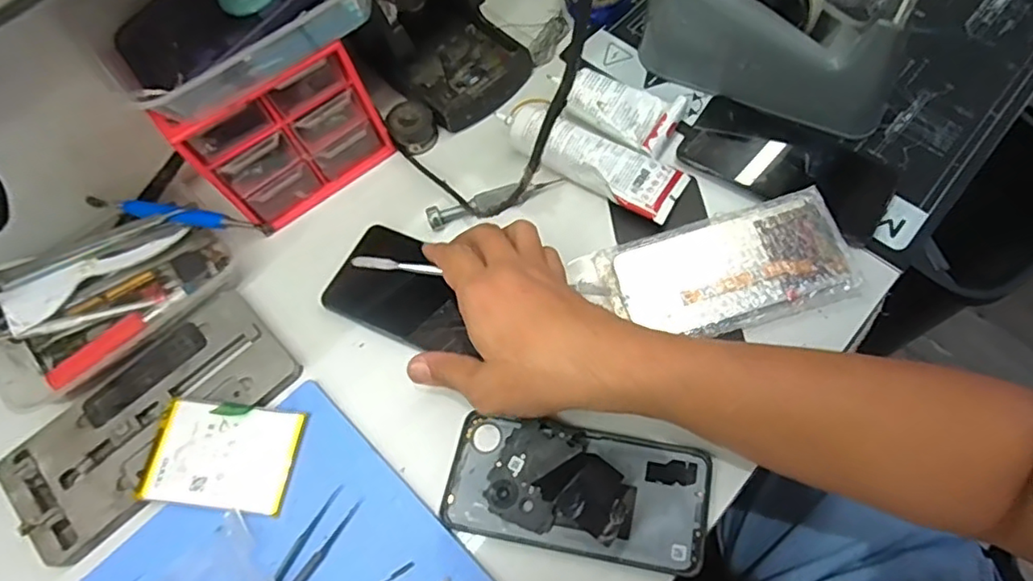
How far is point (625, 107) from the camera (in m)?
0.484
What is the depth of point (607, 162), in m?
0.462
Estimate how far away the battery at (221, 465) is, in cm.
39.3
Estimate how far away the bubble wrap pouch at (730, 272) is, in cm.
43.9
